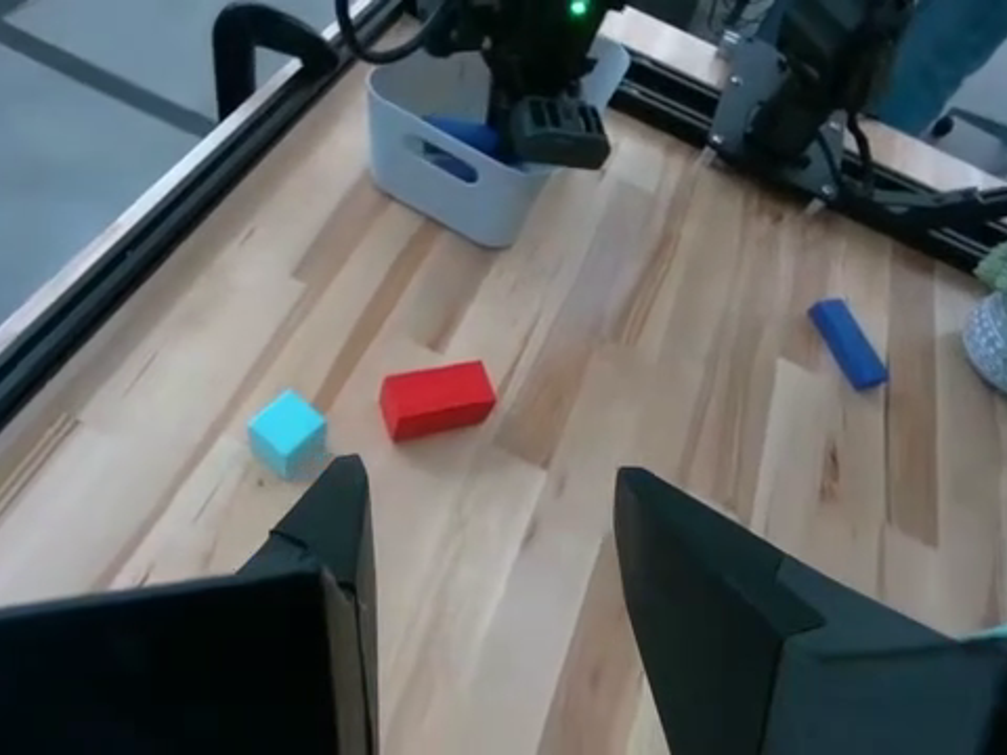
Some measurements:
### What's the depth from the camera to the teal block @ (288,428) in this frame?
about 35.7 centimeters

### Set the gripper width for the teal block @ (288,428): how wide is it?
about 4.0 centimeters

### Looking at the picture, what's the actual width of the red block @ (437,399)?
about 3.6 centimeters

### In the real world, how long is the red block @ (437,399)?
about 6.5 centimeters

